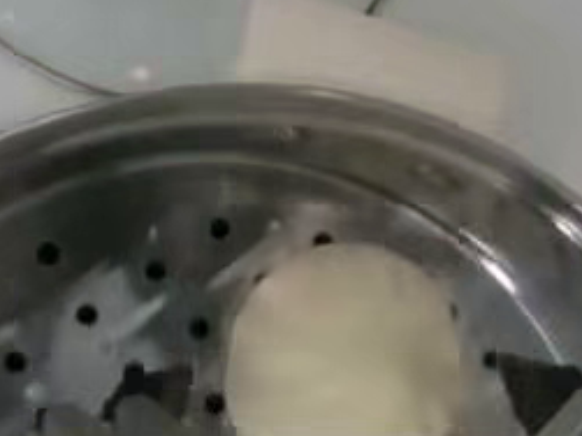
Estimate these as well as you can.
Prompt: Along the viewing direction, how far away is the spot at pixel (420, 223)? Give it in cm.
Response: Approx. 27.0 cm.

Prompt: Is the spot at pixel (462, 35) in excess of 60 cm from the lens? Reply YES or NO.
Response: NO.

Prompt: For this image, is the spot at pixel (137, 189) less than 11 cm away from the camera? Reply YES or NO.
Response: NO.

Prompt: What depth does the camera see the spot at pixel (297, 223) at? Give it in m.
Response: Approx. 0.266 m.

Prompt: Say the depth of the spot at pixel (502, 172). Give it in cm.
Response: Approx. 20.1 cm.

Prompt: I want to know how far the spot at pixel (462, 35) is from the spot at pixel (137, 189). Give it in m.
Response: Approx. 0.266 m.

